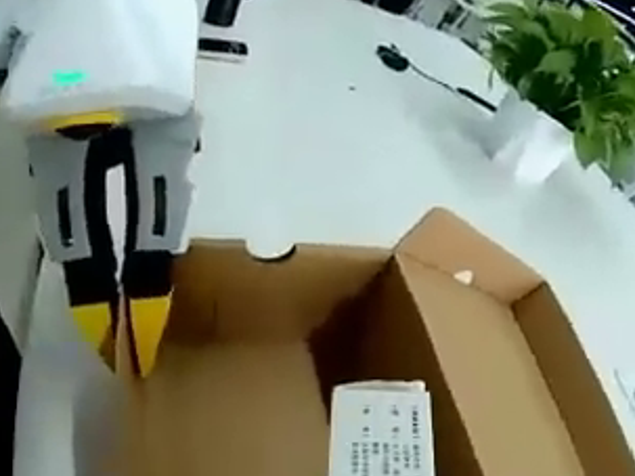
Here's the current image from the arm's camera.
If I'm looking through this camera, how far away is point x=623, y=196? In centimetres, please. Roughly 99.9 cm from the viewpoint.
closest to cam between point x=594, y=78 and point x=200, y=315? It's point x=200, y=315.
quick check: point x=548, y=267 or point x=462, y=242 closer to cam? Point x=462, y=242 is nearer the lens.
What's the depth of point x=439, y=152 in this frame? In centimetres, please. Around 65.8 cm.
